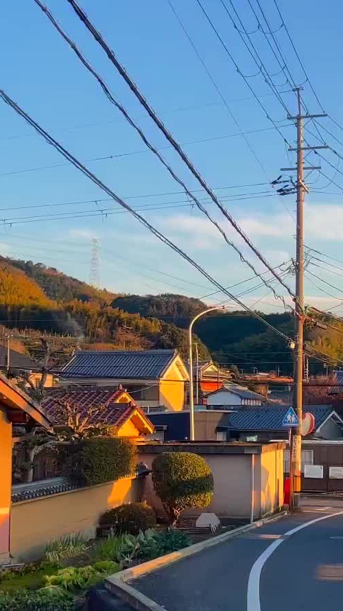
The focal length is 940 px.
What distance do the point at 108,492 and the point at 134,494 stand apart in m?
2.53

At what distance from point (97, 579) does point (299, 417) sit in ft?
65.9

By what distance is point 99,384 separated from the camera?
5536cm

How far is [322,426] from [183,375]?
9.76 meters

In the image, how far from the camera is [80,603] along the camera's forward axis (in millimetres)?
15011

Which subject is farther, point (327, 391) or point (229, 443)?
point (327, 391)

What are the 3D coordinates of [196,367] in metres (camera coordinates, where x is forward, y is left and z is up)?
(69.79, -1.88, -4.65)

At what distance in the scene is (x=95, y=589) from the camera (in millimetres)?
13963

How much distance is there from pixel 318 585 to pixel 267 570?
96.2 inches

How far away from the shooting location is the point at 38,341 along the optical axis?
66.0 m

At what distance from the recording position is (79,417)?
80.5 ft

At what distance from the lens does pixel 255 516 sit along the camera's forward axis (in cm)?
3054

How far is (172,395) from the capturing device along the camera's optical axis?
60.0m

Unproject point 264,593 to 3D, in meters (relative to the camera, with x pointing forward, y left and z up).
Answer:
(13.33, -1.32, -4.10)

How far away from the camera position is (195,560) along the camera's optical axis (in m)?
18.6

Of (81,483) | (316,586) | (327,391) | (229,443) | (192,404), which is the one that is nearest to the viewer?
(316,586)

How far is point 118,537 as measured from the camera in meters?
22.7

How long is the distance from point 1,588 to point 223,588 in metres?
4.01

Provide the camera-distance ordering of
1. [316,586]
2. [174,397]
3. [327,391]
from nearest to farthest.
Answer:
[316,586], [174,397], [327,391]

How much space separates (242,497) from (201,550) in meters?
10.1

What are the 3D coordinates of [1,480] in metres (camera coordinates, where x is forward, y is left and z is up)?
(18.01, 3.18, -3.30)

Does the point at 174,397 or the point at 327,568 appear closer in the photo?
the point at 327,568

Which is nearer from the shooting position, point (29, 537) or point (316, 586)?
point (316, 586)
